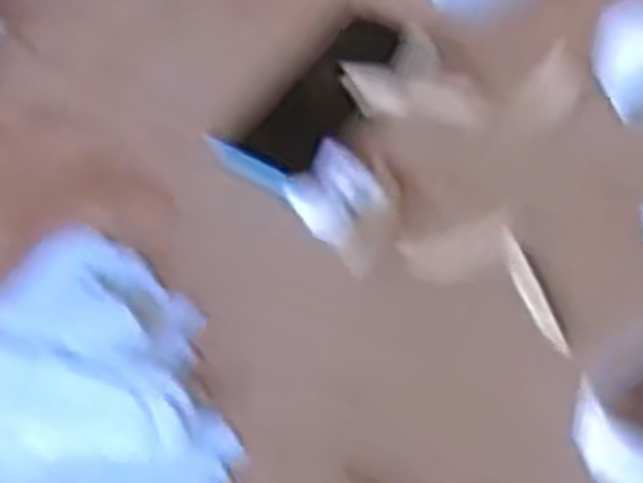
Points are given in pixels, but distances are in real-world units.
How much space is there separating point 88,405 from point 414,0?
0.355 metres

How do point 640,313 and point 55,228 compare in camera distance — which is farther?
point 55,228

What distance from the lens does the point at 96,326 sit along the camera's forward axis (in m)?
0.712

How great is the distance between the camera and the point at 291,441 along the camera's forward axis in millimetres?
678

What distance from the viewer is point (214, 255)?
75.3 centimetres

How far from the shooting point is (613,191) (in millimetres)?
734

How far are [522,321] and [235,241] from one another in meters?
0.186

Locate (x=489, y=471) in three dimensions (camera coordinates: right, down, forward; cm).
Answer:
(9.4, 12.8, 65.9)

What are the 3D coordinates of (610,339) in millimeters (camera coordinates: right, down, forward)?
(167, 56, 675)

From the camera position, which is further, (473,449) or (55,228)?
(55,228)

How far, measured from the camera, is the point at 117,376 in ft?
2.273

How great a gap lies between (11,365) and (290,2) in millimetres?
321

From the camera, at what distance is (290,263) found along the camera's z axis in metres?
0.740

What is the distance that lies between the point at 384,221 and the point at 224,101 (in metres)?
0.143

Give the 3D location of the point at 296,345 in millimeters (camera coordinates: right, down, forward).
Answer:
(-14, 62, 711)

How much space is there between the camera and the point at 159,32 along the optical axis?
33.19 inches

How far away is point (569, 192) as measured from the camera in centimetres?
74.1

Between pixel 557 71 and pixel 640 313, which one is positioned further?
pixel 557 71

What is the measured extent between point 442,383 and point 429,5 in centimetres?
28.0

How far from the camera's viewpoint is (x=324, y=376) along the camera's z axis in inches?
27.50

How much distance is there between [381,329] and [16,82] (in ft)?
1.029
